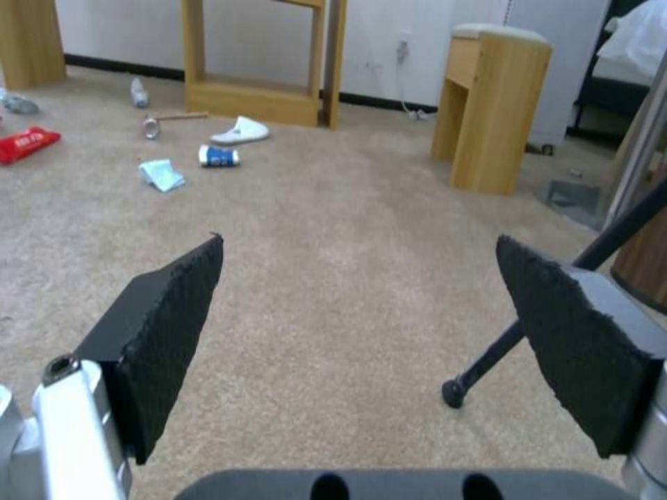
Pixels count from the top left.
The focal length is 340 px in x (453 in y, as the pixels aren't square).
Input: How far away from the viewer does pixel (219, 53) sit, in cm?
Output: Approx. 194.8 cm.
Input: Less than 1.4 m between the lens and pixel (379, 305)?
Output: Yep.
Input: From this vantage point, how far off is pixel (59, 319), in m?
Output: Approx. 0.493 m.
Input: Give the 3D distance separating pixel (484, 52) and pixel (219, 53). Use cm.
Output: Approx. 152.0 cm.
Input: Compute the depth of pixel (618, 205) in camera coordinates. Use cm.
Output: Approx. 116.3 cm.
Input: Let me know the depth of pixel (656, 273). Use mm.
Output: Approx. 811 mm.
